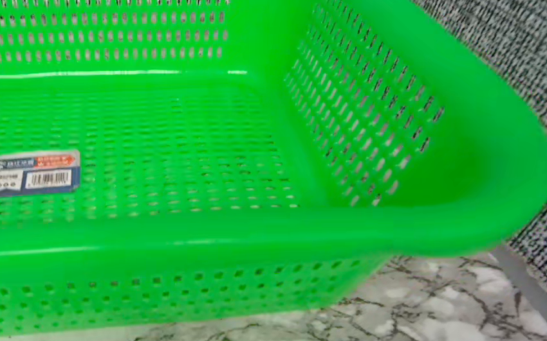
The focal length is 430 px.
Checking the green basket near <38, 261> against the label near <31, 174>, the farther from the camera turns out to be the label.
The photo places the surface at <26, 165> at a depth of 0.238 m.
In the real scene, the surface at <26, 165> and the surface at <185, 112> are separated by 0.114 m, point to point.
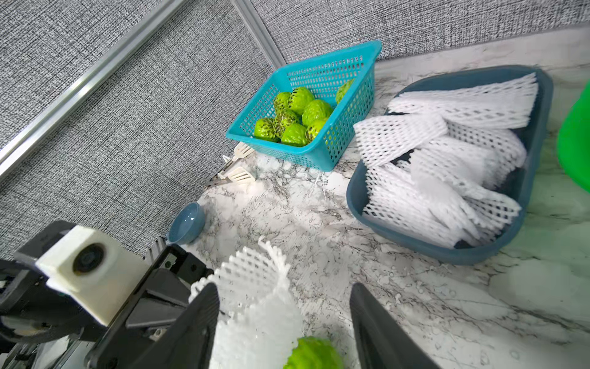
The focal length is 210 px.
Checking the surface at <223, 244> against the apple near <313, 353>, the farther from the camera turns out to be the surface at <223, 244>.
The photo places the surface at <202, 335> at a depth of 0.080 m.
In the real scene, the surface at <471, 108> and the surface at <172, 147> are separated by 0.748 m, point to point.
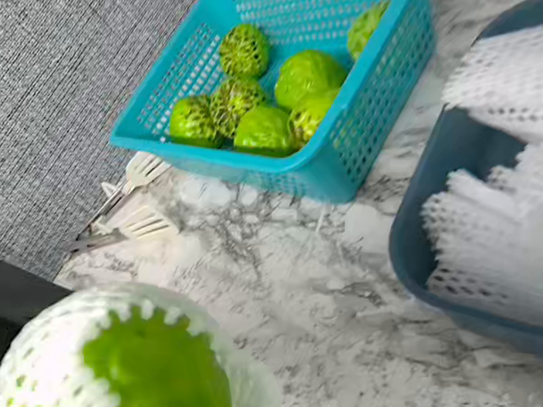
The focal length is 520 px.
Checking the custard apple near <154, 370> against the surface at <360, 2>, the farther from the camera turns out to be the surface at <360, 2>.
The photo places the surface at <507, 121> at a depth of 0.402 m.
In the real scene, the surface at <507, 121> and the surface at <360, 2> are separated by 0.252 m, point to point.
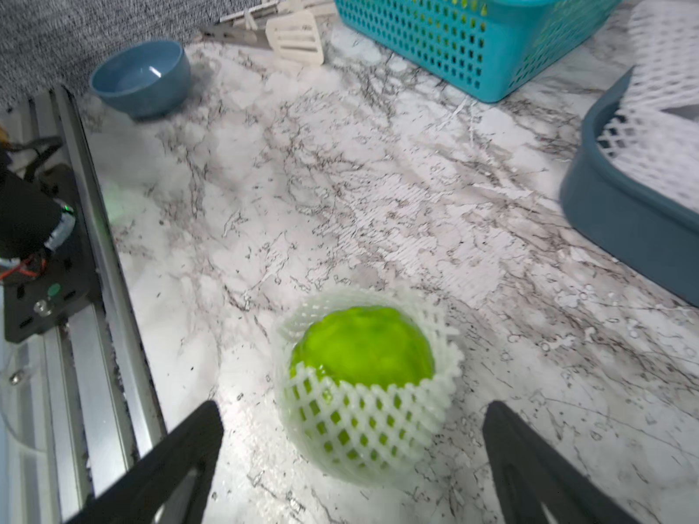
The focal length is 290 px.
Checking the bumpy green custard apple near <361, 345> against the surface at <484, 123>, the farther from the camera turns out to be the surface at <484, 123>.
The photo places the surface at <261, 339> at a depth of 0.224 m.
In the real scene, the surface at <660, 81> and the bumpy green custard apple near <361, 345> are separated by 0.259 m, point to point.
